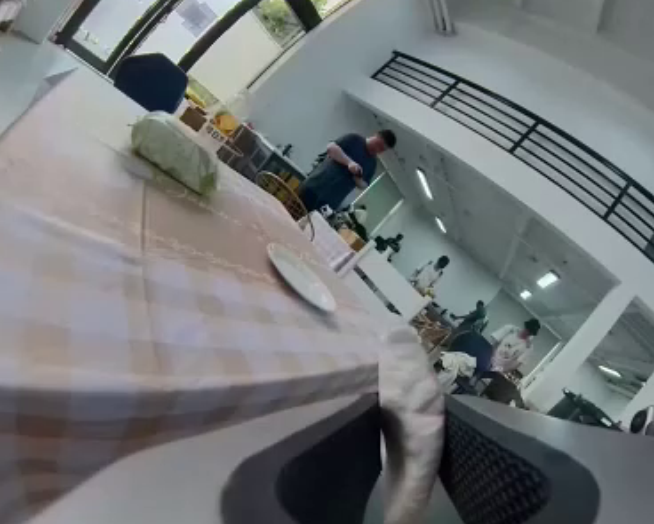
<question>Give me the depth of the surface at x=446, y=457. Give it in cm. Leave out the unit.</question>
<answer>8.5</answer>
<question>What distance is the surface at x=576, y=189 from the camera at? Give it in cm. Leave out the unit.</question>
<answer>237.3</answer>
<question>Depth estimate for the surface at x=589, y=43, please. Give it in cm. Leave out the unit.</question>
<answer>202.5</answer>
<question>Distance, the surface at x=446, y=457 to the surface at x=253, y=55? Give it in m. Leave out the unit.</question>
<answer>4.675</answer>
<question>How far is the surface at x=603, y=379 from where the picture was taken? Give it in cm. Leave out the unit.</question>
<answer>322.0</answer>
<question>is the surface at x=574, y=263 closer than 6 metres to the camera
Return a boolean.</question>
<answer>true</answer>
